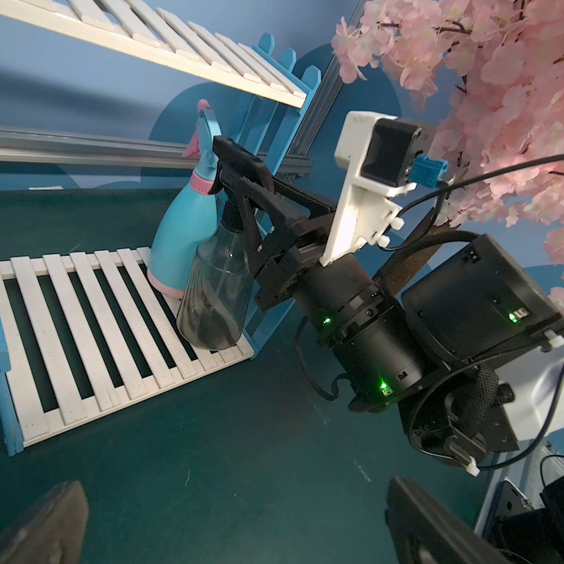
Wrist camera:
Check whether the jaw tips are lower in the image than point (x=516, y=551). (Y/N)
N

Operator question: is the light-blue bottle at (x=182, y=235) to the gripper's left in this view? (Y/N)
Y

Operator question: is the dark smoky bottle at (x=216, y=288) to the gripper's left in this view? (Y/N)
Y

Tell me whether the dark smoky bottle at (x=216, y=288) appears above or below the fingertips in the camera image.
above

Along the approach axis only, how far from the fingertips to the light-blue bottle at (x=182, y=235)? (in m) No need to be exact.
around 0.30 m

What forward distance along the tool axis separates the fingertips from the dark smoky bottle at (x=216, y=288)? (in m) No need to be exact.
around 0.24 m

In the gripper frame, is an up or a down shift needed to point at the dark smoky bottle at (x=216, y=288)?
down

